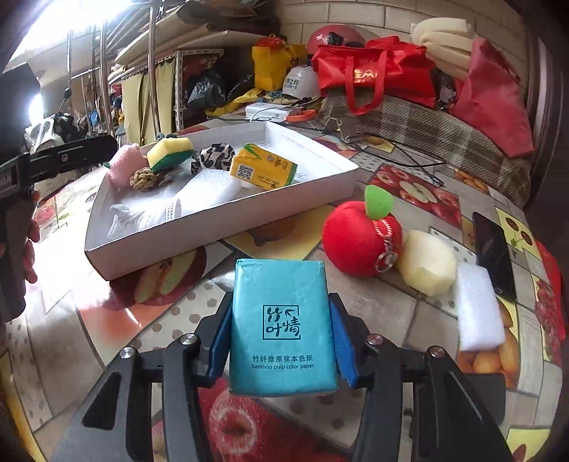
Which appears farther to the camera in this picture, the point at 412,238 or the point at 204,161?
the point at 204,161

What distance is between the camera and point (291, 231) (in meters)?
0.215

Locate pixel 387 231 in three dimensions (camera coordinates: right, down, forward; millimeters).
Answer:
(79, -7, 151)

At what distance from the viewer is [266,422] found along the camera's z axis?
0.095 m

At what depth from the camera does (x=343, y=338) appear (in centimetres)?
7.9

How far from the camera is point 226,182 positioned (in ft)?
0.778

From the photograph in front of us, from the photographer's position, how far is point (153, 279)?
0.165 metres

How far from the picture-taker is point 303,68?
68.1cm

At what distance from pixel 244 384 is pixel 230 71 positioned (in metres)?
1.267

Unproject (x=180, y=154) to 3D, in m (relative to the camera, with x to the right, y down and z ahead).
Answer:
(-0.136, -0.115, 0.255)

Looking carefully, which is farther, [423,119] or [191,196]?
[423,119]

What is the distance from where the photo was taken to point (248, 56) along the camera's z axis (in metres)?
0.904

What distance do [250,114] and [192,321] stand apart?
0.582 m

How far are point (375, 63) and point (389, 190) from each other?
0.492 m

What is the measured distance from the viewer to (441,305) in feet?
0.504

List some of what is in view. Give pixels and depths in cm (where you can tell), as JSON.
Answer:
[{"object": "teal tissue pack", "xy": [283, 327], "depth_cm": 9.2}, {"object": "red plush apple", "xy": [363, 238], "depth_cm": 15.1}, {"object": "white tray", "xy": [213, 227], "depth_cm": 18.4}, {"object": "black phone", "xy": [493, 252]}, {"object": "white foam block", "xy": [478, 306]}]

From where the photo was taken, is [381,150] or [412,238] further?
[381,150]

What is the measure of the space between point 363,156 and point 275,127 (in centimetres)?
17.5
